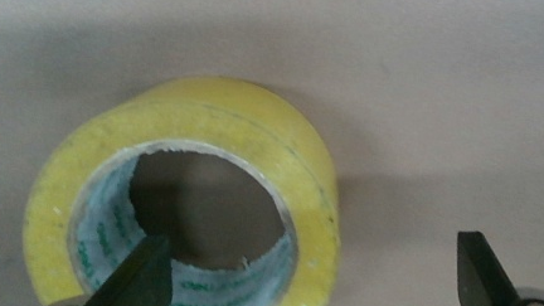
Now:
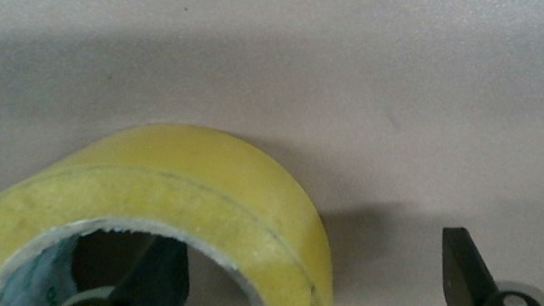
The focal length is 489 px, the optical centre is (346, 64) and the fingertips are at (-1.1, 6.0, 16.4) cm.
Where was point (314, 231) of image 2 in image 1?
[321, 153]
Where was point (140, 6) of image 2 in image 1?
out of view
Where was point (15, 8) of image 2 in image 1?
out of view
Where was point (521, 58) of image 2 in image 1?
[489, 14]
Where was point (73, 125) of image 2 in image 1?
[125, 78]
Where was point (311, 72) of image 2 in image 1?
[316, 30]
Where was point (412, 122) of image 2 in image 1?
[400, 70]
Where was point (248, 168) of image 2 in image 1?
[269, 105]
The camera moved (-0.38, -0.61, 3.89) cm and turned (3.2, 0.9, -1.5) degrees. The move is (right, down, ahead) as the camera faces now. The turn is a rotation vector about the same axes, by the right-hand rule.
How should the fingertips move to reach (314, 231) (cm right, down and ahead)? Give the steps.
Same point in image 1: (321, 153)
Lens distortion: small
With the camera's turn undone = (321, 153) rotated by (-3.2, -0.9, 1.5) degrees = (310, 181)
Parallax in y = 181 - 231 = -50 px
Pixels from centre = 181 - 64 = 117 px
Depth = (focal length * move down - pixels from centre * move ahead) / parallax = (489 * (-0.61) - 117 * 3.89) / (-50) = (-298.29 - 455.13) / (-50) = -753.42 / (-50) = 15.1 cm
Right of the camera = (x - centre x) * depth / focal length = (314 - 346) * 15.1 / 489 = -1.0 cm
Down from the camera = (y - centre y) * depth / focal length = (231 - 64) * 15.1 / 489 = 5.2 cm
Offset = (right, down, depth) - fingertips = (-1.0, 5.2, 15.1) - (-1.1, 6.0, 16.4) = (0.1, -0.8, -1.3) cm
Between the fingers? yes
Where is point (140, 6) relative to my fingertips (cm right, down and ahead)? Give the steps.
Same point in image 1: out of view, so can't triangulate
Estimated depth ~ 16.6 cm
Right of the camera = (x - centre x) * depth / focal length = (140 - 346) * 16.6 / 489 = -7.0 cm
Down from the camera = (y - centre y) * depth / focal length = (6 - 64) * 16.6 / 489 = -2.0 cm
Offset = (right, down, depth) - fingertips = (-7.0, -2.0, 16.6) - (-1.1, 6.0, 16.4) = (-5.9, -8.0, 0.2) cm
Between the fingers? no
